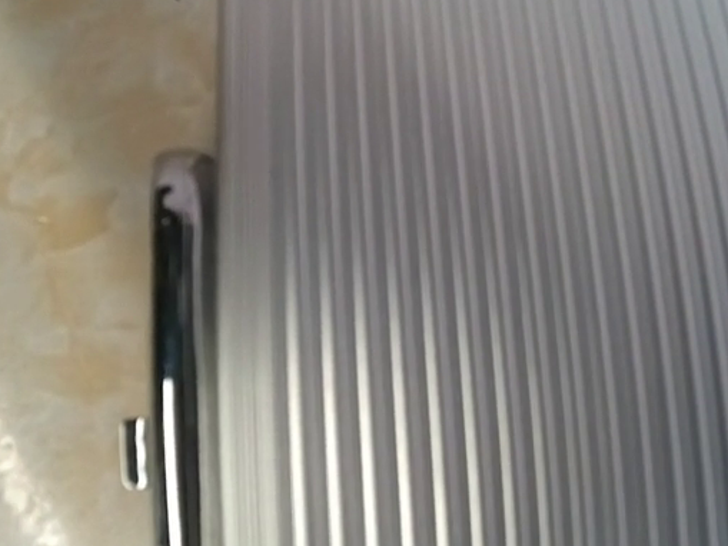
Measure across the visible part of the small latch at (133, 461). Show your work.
Actual span ≈ 1.4 cm
Edges: (132, 418), (134, 489)
Span in the image = √((134 − 132)² + (489 − 418)²) = 71 px
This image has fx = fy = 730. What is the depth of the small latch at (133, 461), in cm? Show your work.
Depth = focal length × actual span / span in the image = 730 × 1.4 / 71 = 14.4 cm
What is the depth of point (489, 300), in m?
0.109
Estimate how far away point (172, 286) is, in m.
0.102
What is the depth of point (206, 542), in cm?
9.3
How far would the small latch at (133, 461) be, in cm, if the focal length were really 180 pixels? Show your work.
Depth = focal length × actual span / span in the image = 180 × 1.4 / 71 = 3.5 cm
